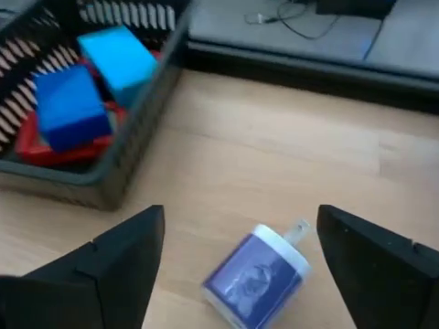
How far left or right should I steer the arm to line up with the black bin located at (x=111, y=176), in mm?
It comes to 51mm to the left.
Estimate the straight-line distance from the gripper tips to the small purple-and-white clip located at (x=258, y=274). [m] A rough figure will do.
Something like 0.02m.
